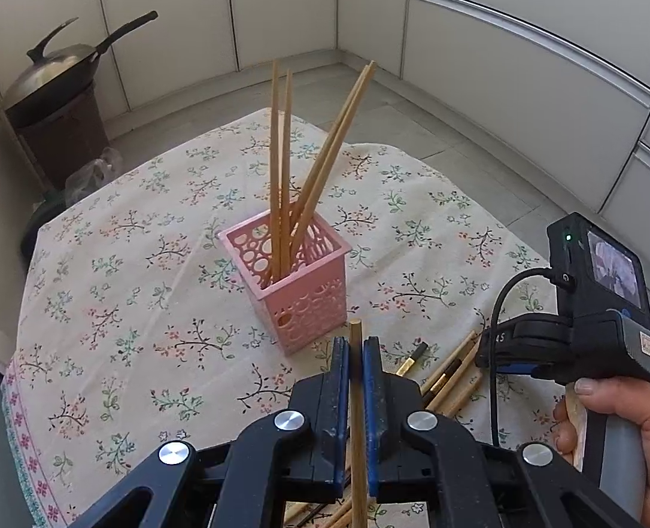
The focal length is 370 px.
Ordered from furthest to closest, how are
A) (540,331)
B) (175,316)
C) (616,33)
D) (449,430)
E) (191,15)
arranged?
(191,15) > (616,33) > (175,316) > (540,331) > (449,430)

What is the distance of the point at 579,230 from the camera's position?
0.629 feet

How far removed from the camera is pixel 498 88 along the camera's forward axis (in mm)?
755

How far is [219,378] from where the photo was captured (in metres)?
0.310

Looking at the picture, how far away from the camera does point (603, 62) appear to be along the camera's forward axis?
1.562ft

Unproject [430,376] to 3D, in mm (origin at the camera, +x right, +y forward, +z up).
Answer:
(90, 301, -98)

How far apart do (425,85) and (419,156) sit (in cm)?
25.6

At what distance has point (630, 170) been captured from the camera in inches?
21.07

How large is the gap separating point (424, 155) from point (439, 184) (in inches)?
20.59

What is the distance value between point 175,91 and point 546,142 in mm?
1133

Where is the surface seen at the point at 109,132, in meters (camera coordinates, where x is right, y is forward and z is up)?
(-0.736, 1.035, 0.433)

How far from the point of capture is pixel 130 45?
0.872 meters

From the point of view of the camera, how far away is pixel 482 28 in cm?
69.2

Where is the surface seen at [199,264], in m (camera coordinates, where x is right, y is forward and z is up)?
(-0.136, 0.385, -0.001)

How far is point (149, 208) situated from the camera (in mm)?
444

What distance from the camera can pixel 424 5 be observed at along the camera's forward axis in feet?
2.629

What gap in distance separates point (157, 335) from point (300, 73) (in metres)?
1.250

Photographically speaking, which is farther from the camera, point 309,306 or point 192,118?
point 192,118

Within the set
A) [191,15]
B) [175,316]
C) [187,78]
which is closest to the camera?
[175,316]

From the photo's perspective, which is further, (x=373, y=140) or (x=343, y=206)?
(x=373, y=140)

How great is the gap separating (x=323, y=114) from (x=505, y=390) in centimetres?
100.4

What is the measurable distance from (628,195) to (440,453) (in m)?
0.802
